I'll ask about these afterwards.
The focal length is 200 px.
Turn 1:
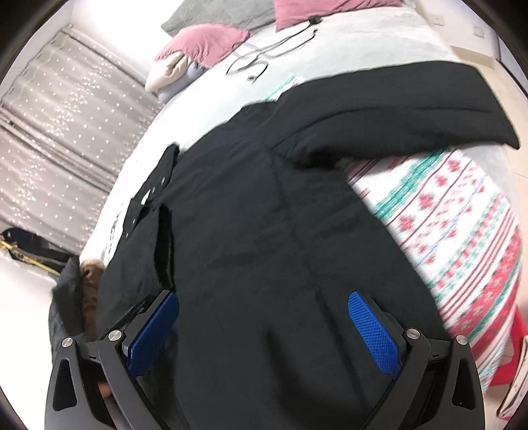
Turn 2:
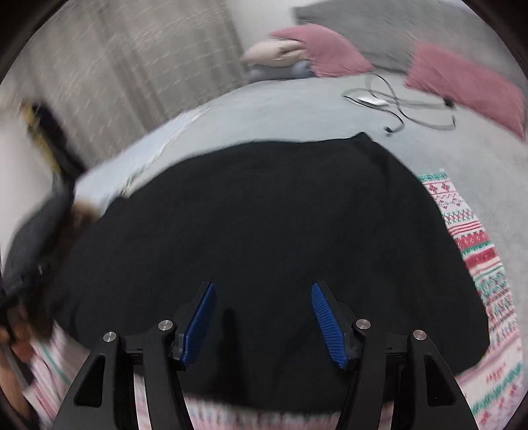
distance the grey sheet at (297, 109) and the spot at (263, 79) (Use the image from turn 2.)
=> Approximately 92.2 centimeters.
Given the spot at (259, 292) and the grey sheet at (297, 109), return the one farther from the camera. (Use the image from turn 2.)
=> The grey sheet at (297, 109) is the farther one.
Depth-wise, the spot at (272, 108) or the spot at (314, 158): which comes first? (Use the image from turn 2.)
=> The spot at (314, 158), by the look of it.
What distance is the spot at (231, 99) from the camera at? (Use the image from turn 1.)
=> About 41.4 centimeters.
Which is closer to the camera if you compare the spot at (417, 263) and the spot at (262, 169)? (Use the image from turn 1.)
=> The spot at (417, 263).
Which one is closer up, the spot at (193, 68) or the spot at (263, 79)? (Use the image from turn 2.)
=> The spot at (263, 79) is closer.
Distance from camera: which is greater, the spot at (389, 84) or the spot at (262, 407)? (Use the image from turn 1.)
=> Looks like the spot at (389, 84).
